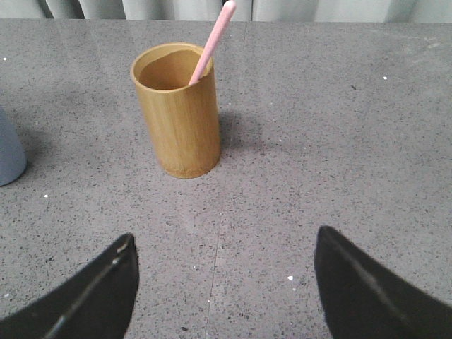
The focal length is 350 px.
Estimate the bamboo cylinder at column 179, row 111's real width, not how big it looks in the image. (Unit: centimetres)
7.5 centimetres
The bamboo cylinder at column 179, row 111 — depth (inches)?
12.8 inches
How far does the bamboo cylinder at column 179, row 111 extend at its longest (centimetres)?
14.7 centimetres
